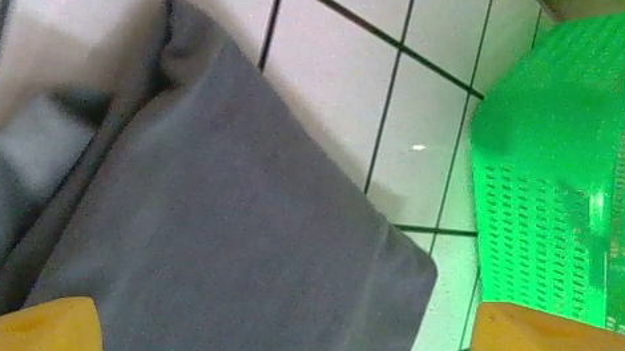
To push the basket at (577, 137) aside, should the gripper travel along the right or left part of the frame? right
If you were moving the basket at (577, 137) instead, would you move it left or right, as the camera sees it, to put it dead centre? left
